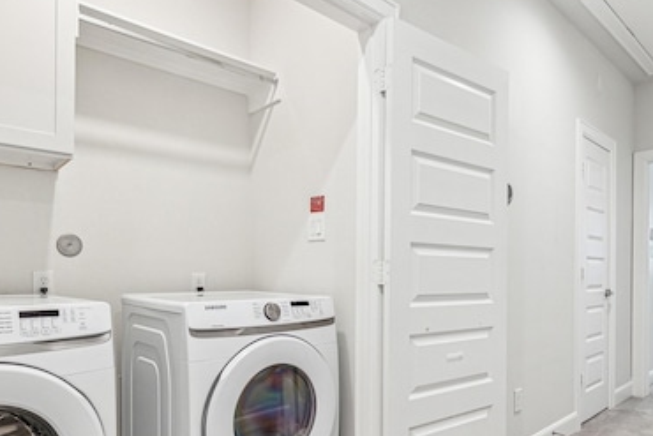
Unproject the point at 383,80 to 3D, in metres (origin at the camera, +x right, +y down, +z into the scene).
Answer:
(0.21, -0.50, 1.86)

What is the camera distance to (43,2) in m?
1.74

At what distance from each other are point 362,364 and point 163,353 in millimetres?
738

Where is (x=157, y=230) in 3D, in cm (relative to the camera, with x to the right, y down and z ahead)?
(-83, 7, 239)

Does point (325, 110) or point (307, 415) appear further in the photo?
point (325, 110)

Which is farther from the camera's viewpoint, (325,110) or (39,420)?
(325,110)

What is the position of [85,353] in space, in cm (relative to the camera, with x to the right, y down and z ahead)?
(-68, 39, 132)

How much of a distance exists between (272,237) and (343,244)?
57 cm

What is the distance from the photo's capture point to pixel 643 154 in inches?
162

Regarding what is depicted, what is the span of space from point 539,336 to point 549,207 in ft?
2.53

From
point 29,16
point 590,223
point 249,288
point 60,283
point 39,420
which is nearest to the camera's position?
point 39,420

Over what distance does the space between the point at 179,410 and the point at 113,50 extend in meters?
1.61

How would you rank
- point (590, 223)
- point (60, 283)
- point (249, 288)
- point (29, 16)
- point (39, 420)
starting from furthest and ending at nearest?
point (590, 223), point (249, 288), point (60, 283), point (29, 16), point (39, 420)

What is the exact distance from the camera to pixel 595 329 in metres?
3.40

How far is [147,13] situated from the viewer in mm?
2432

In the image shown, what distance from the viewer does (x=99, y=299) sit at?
2.15 m

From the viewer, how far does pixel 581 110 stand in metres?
3.33

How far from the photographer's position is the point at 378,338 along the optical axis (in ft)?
5.83

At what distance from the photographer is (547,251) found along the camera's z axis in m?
2.84

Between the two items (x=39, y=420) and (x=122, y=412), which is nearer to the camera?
(x=39, y=420)

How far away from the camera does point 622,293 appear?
3843mm

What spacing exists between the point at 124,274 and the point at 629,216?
391 cm

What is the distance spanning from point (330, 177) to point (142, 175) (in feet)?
3.06
